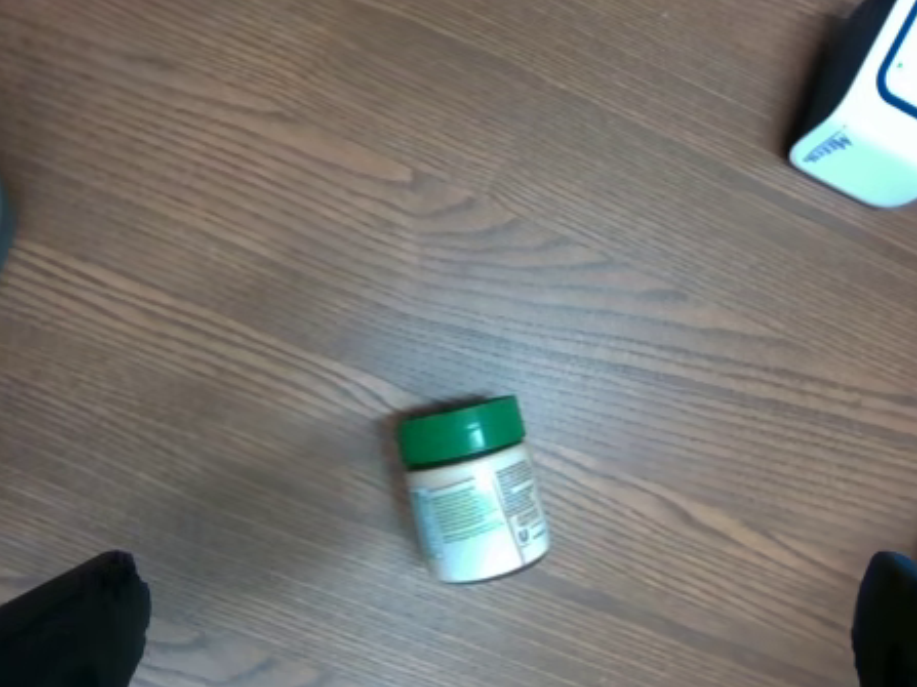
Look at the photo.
Compute the position of the green lid relative to the camera in cm. Axis convention: x right, y down, z forward.

(-0.8, 3.8, 32.4)

